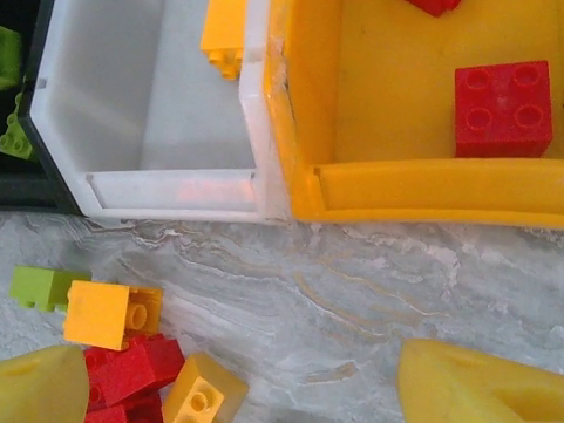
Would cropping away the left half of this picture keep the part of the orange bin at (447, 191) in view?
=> yes
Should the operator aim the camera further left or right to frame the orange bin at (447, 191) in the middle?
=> right
